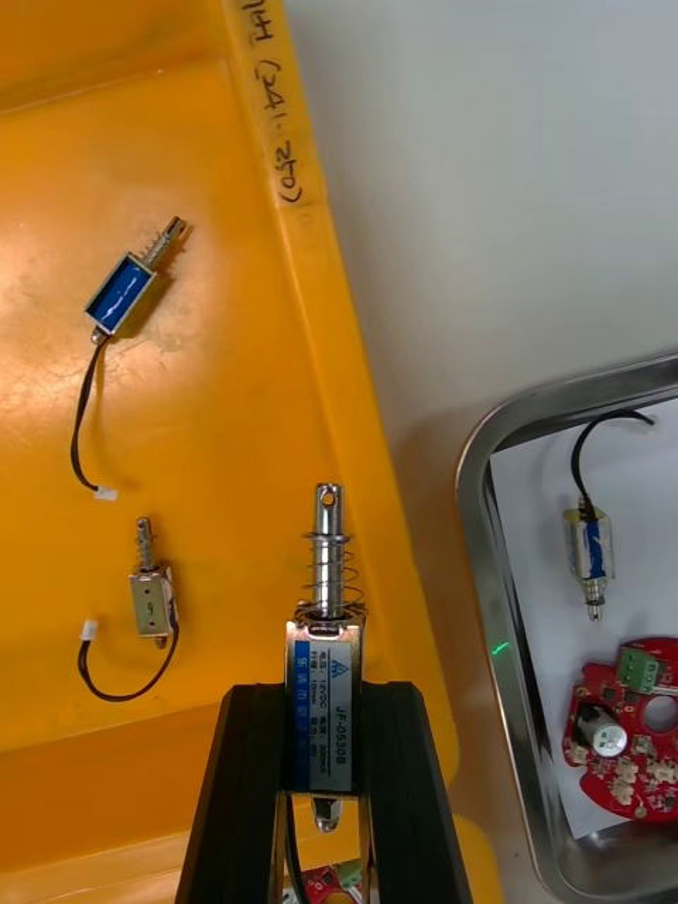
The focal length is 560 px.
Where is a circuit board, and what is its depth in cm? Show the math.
Location: (646, 777)
Edges: (620, 650), (620, 814)
Apparent size = 814 - 650 = 164 px
Real size: about 8.1 cm
Distance = focal length * real size / apparent size = 560 * 8.1 / 164 = 27.7 cm
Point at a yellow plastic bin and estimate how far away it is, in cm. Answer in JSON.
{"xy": [254, 365], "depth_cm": 23.4}
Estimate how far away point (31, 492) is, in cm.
24.2
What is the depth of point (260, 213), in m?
0.22
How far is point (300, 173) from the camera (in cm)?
15.7
